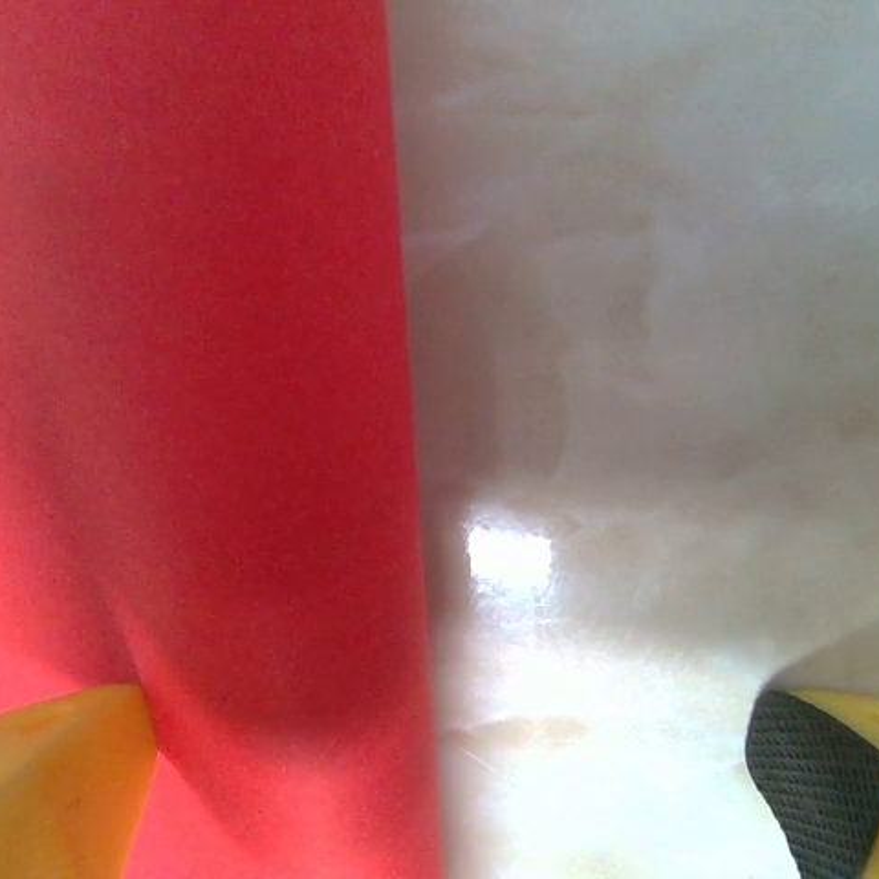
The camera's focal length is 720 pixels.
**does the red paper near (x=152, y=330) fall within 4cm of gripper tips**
No

